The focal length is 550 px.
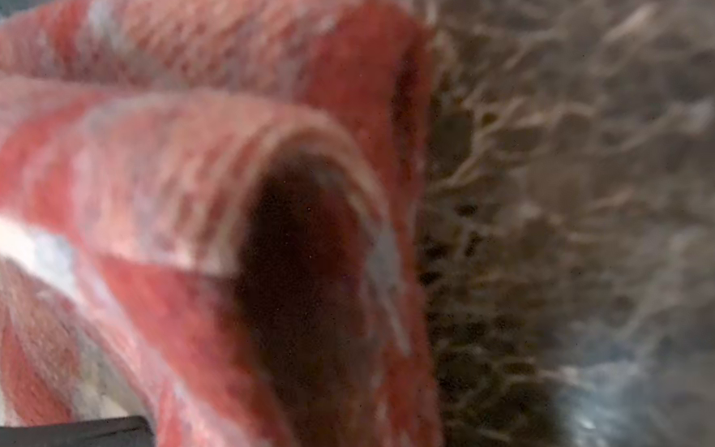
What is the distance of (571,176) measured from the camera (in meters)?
0.064

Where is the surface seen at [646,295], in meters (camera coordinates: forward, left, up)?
(0.060, -0.031, -0.008)

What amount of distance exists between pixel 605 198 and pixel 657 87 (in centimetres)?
1.1

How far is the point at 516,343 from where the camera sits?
72 mm

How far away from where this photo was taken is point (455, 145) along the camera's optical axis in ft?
0.238

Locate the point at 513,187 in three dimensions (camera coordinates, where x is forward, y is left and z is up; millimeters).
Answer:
(68, -19, 3)

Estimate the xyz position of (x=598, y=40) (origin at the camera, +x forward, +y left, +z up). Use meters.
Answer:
(0.060, -0.024, 0.017)

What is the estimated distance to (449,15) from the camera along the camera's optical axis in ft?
0.230

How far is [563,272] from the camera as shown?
0.216 ft

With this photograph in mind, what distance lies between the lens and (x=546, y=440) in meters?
0.071

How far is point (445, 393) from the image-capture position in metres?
0.081

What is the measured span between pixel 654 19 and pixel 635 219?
1.8 centimetres

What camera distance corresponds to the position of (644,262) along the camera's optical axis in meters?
0.060

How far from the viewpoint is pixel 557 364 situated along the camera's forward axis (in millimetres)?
68
